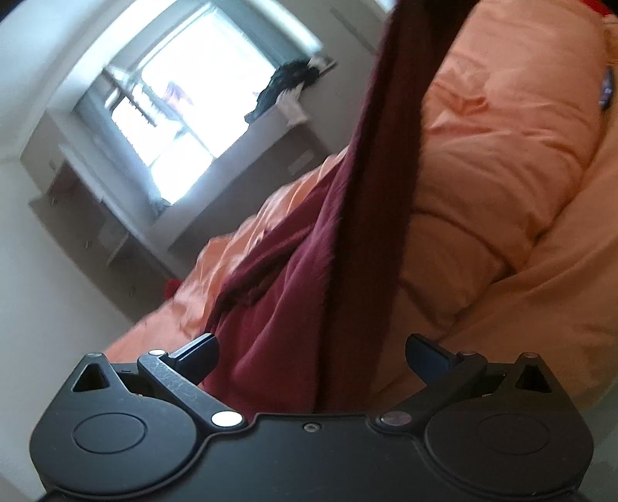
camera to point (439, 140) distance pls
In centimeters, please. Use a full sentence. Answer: The distance from the camera to point (439, 140) is 37.6 cm.
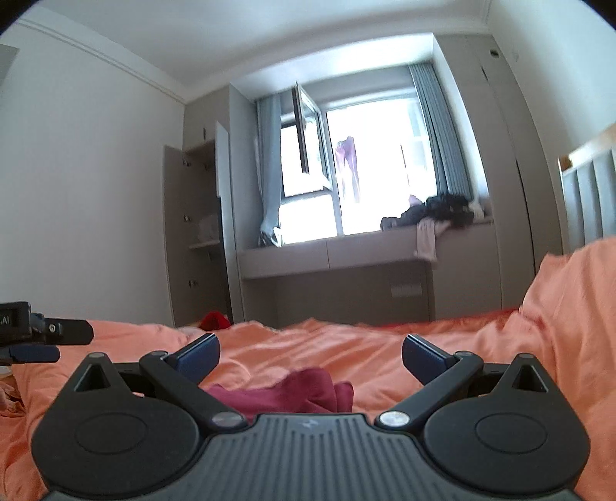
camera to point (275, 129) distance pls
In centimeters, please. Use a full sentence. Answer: The distance from the camera to point (275, 129) is 245.8 cm.
